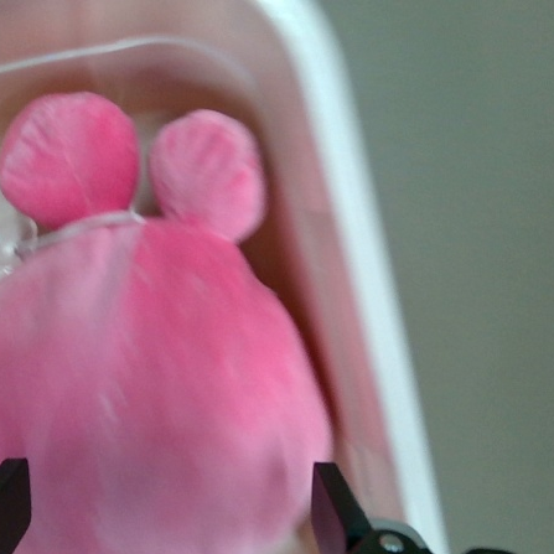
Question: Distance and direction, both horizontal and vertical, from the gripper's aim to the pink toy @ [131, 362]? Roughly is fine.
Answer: 16 mm to the left and 37 mm up, then it's aligned.

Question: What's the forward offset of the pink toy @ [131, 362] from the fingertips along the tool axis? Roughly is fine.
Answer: The pink toy @ [131, 362]: 9 mm.

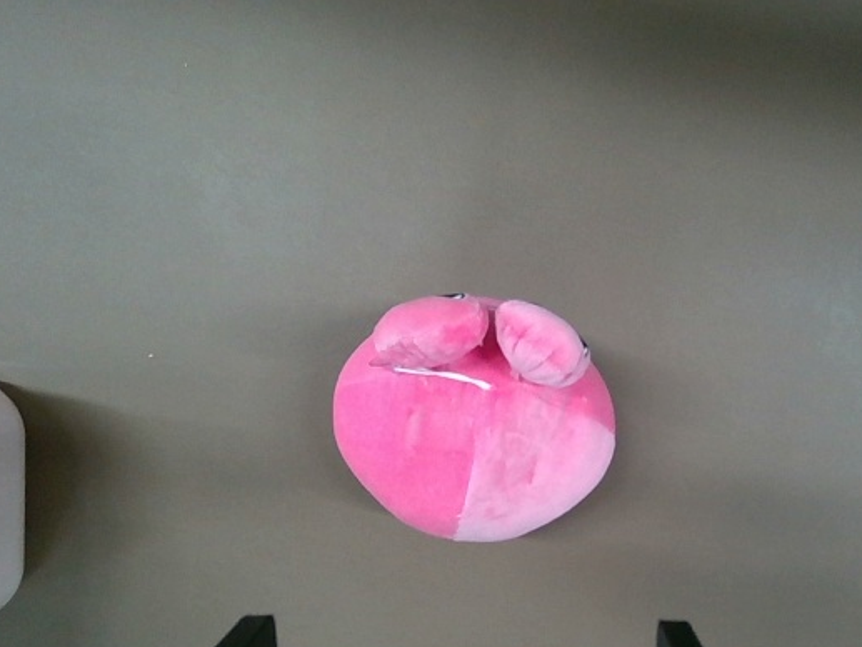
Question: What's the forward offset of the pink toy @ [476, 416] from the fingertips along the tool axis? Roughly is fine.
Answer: The pink toy @ [476, 416]: 203 mm.

